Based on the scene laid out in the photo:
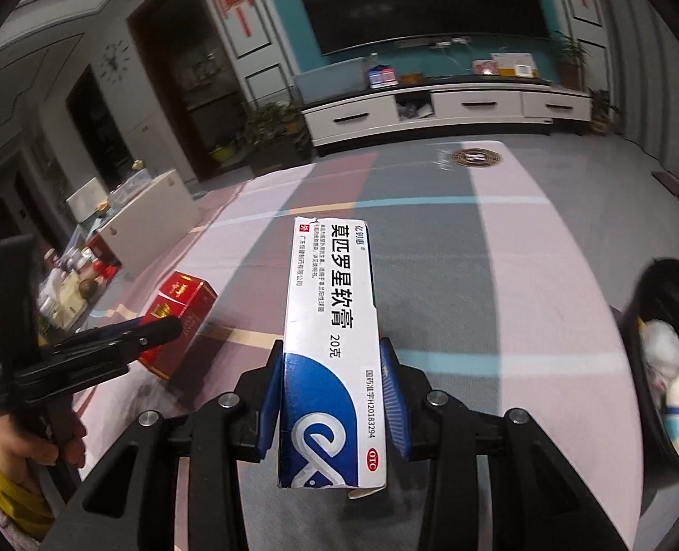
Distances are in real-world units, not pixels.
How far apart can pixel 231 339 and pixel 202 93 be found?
4261 millimetres

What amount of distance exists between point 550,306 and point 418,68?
1.976m

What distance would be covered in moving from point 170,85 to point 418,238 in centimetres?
306.1

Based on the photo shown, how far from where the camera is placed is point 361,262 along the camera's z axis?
136 millimetres

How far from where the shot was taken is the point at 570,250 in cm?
19.8

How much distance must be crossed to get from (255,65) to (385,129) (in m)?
1.151

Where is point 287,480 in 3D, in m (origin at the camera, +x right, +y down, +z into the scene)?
(-0.018, 0.072, 0.078)

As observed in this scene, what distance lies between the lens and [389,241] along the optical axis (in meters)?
0.281

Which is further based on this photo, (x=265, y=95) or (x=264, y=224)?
(x=265, y=95)

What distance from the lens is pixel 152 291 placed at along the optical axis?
0.354m

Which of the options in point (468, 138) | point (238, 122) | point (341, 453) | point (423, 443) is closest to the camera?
point (423, 443)

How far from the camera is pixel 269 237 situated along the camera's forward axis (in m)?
0.357

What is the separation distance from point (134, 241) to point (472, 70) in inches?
82.59

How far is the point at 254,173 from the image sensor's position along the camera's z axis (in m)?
1.745

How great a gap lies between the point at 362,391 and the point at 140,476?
8.3cm

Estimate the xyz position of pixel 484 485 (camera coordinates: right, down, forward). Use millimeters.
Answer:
(78, 112, 102)

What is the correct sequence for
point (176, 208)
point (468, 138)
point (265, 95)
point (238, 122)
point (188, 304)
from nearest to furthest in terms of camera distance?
point (188, 304) → point (176, 208) → point (468, 138) → point (265, 95) → point (238, 122)

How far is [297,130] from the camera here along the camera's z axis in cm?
178.3

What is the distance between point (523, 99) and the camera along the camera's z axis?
1.210 metres

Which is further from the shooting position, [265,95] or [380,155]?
[265,95]

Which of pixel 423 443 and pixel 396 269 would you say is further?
pixel 396 269

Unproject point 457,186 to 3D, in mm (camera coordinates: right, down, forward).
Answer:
(151, -114, 324)

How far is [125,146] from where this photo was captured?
7.744 feet
